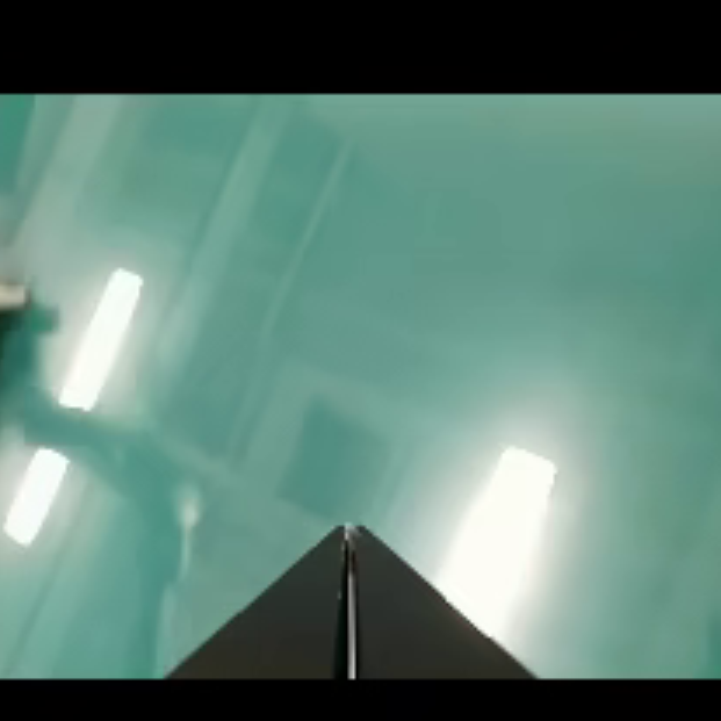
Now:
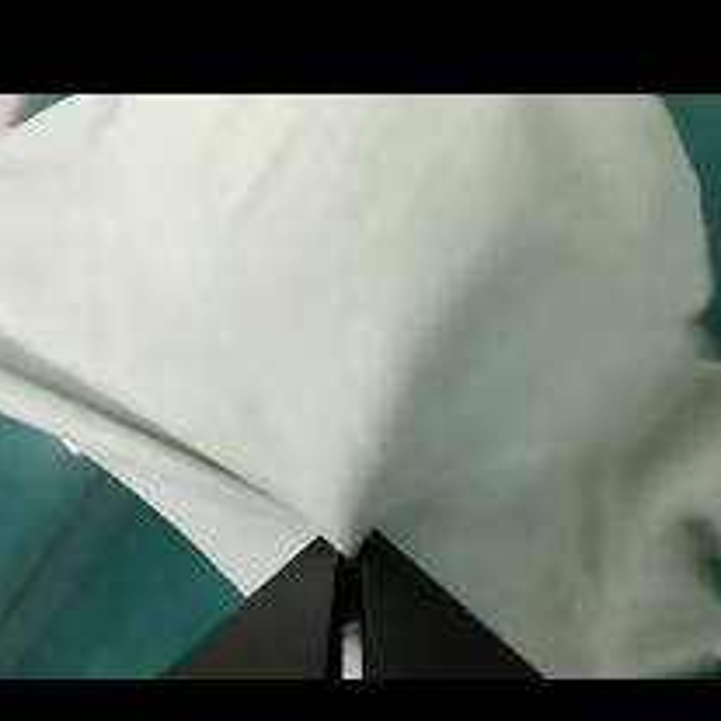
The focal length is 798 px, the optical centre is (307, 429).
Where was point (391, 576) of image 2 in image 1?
on the gripper
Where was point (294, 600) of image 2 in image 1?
on the gripper
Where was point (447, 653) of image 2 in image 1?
on the gripper
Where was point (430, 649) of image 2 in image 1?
on the gripper
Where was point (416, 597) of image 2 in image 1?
on the gripper
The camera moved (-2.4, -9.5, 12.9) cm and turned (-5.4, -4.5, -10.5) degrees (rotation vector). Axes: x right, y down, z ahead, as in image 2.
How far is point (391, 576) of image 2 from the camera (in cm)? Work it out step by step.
Match in image 1: it moves with the camera, so can't triangulate
Depth ≈ 13.7 cm
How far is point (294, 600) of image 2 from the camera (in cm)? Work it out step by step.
Match in image 1: it moves with the camera, so can't triangulate
Depth ≈ 12.7 cm
